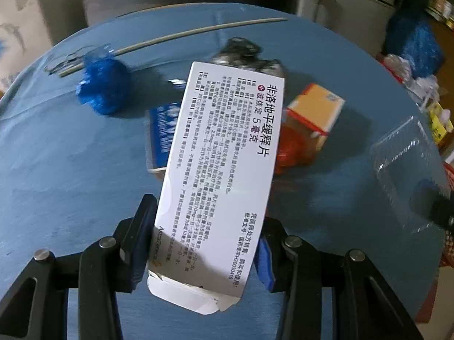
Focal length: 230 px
With the gripper opened to 3in, will the white medicine carton at column 220, row 180 fit between the fingers? Write 1 for yes and 0 for no.
Answer: 1
Tell me how far into the scene the round blue table at column 43, row 184 sits, measured from the camera. (Unit: inches)
Answer: about 8.2in
Please report the distance between the lens and the white medicine carton at column 220, row 180. (Unit: inches)
Answer: about 3.5in
